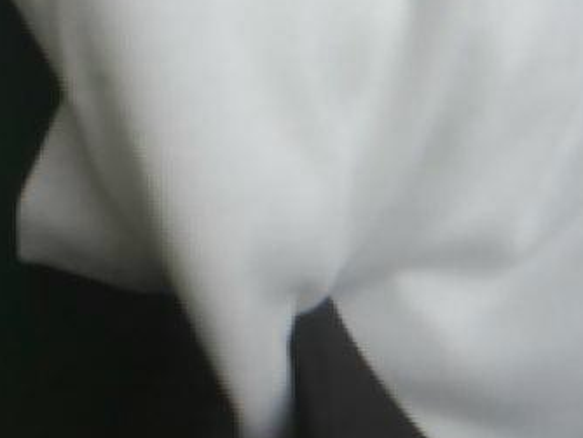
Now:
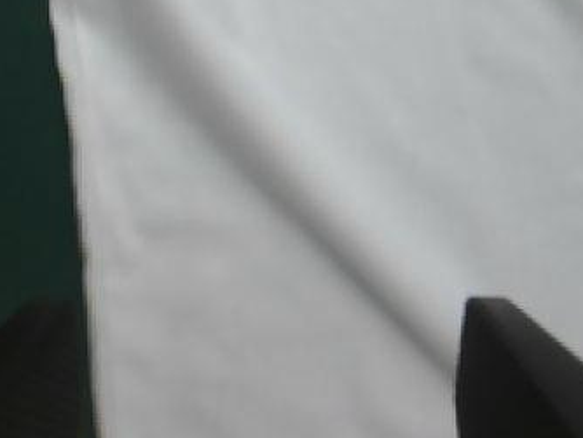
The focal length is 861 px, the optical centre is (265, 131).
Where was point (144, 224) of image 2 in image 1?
out of view
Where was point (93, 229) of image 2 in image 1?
out of view
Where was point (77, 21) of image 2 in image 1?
out of view
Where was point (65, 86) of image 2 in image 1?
out of view
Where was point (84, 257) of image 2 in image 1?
out of view
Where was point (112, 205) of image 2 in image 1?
out of view
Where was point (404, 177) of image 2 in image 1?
out of view
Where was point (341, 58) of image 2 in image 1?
out of view
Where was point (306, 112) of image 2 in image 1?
out of view
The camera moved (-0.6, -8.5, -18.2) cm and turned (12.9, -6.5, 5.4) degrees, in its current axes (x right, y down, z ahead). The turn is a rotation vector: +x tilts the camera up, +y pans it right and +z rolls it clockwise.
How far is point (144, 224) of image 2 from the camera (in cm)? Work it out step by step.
In image 1: out of view, so can't triangulate
Depth ≈ 31.9 cm
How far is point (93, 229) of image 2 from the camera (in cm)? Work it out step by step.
In image 1: out of view, so can't triangulate
Depth ≈ 31.8 cm
